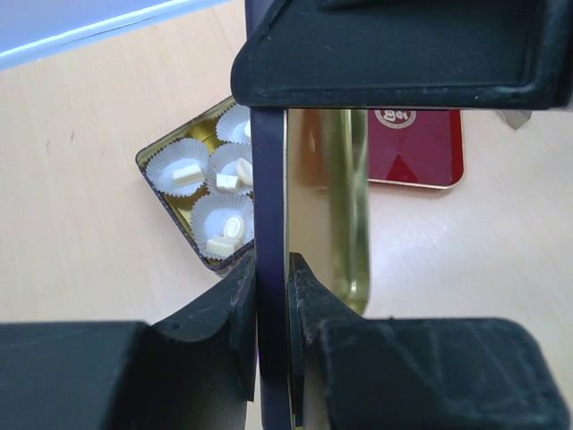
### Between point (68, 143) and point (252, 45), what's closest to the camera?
point (252, 45)

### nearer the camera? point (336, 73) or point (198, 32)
point (336, 73)

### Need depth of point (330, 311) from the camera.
8.6 centimetres

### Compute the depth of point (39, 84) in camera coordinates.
50.1 centimetres

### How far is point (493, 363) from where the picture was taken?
3.1 centimetres

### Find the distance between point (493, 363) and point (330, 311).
5.6 centimetres

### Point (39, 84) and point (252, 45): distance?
55.6 centimetres

